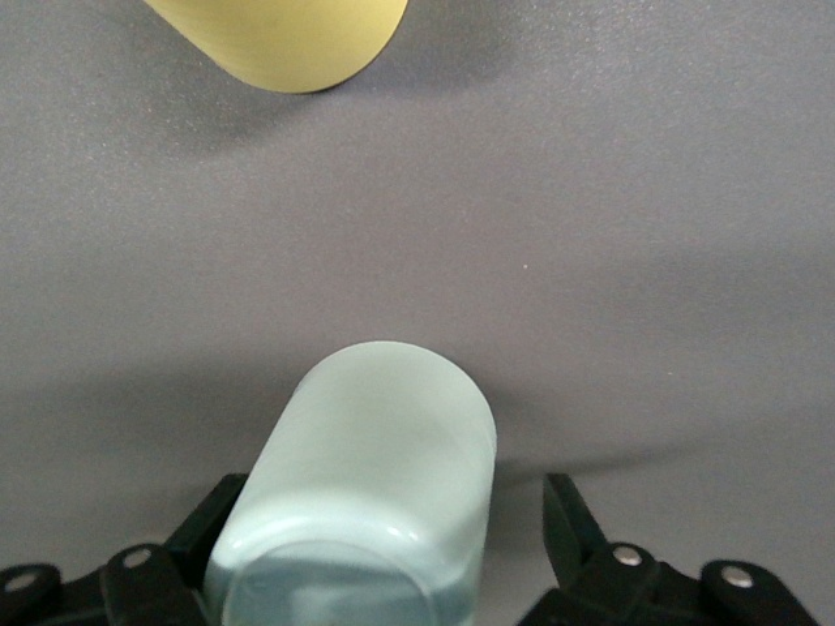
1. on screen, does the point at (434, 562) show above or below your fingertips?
below
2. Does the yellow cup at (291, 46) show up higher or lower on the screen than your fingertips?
higher
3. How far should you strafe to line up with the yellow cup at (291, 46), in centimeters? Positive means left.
2.2
